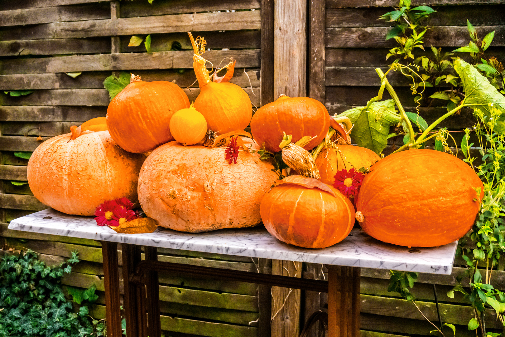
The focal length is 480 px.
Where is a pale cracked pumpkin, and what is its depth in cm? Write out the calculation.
Location: (203, 187)
Endpoints: (138, 186), (268, 188)
Apparent size = sqrt((268 - 138)^2 + (188 - 186)^2) = 130 px
True size: about 32.0 cm
Distance from the camera = focal length * true size / apparent size = 480 * 32.0 / 130 = 118.2 cm
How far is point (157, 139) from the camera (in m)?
1.29
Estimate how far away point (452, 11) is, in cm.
152.9
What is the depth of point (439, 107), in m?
1.56
